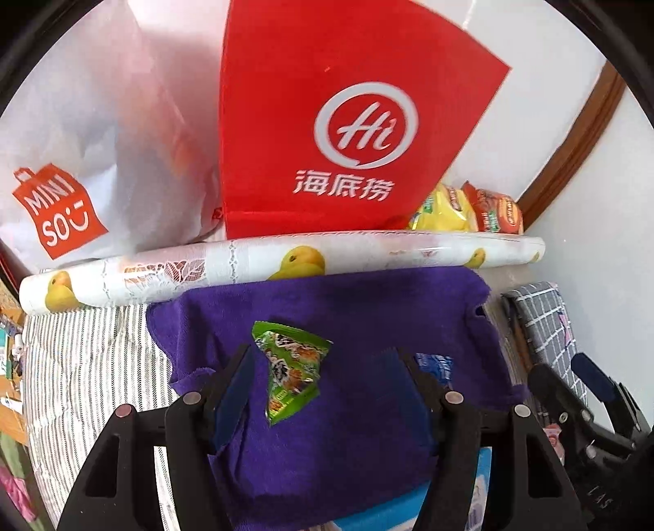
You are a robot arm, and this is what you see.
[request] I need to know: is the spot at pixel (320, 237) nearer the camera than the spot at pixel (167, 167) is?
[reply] no
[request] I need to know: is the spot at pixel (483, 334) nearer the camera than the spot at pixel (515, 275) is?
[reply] yes
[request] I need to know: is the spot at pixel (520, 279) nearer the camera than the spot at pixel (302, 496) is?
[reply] no
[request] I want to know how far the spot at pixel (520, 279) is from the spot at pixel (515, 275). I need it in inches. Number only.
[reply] 0.7
